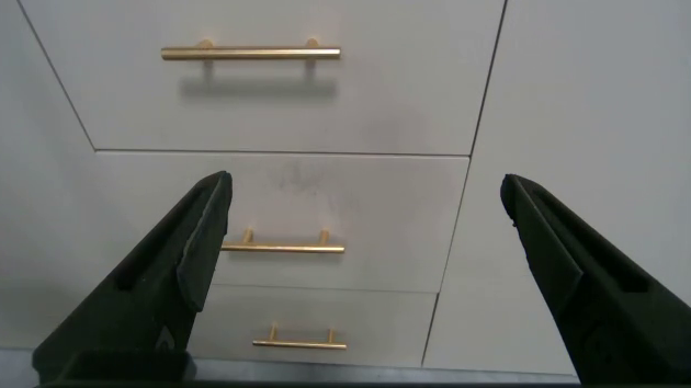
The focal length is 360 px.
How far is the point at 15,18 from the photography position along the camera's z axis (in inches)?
11.37

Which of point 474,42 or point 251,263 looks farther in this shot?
point 251,263

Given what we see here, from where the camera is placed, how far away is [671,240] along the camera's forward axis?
445mm

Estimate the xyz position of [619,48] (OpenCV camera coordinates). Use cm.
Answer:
(22.6, -12.0, 29.7)

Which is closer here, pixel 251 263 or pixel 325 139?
pixel 325 139

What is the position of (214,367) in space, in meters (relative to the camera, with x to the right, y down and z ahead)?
(-0.269, 0.358, 0.734)

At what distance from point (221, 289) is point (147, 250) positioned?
18.68 inches

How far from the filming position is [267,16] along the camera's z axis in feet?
0.938

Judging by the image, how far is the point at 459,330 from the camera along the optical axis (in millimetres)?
586

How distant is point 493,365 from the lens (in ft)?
2.188

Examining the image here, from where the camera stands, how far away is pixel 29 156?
0.377m

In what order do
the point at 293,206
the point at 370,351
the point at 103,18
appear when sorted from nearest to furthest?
1. the point at 103,18
2. the point at 293,206
3. the point at 370,351

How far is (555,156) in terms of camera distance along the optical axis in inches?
14.49

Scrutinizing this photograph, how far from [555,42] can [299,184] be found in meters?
0.270

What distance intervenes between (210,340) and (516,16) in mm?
650

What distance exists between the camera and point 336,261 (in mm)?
479

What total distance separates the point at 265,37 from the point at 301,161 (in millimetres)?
126
